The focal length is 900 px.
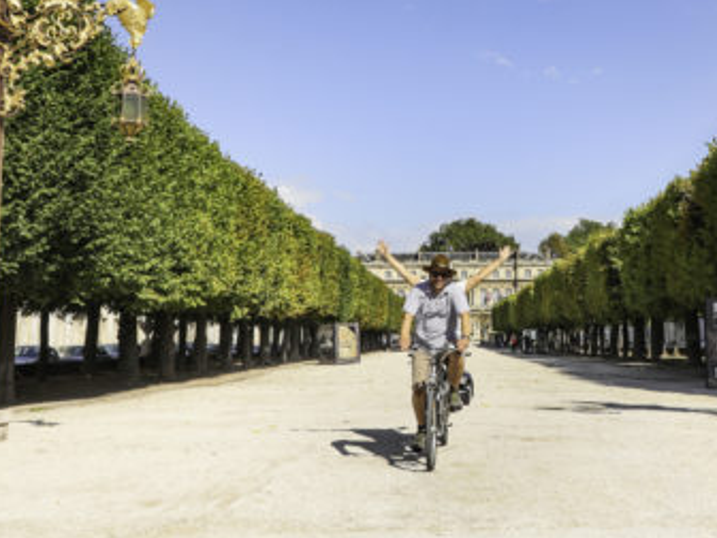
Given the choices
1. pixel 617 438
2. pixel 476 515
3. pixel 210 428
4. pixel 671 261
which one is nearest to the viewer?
pixel 476 515

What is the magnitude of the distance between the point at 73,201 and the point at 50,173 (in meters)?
0.75

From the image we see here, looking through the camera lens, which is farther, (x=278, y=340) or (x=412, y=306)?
(x=278, y=340)

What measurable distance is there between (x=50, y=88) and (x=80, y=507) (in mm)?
13787

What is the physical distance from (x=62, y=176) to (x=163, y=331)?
54.9 feet

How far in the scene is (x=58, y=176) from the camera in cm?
1892

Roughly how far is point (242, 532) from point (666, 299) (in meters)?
38.3

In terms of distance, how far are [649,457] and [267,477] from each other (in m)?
4.09

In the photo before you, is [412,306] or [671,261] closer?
[412,306]

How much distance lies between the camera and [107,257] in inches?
811

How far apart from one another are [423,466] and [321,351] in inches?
1741

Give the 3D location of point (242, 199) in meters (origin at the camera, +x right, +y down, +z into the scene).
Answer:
(-4.64, -2.83, 36.71)

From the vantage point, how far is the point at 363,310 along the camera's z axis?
78.7 meters

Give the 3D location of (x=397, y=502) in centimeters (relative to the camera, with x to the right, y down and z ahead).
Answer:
(33, 186, 732)

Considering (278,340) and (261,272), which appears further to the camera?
(278,340)

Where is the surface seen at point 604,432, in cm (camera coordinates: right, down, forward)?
(339, 224, 1227)

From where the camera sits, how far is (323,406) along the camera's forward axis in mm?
18354

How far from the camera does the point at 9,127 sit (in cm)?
1845

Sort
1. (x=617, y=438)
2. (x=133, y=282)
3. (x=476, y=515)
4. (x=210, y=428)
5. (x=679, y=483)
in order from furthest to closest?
(x=133, y=282) → (x=210, y=428) → (x=617, y=438) → (x=679, y=483) → (x=476, y=515)

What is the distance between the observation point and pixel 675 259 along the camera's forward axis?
1441 inches

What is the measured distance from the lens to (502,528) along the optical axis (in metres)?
6.27

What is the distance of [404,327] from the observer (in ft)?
29.7

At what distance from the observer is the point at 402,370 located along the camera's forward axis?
41284mm
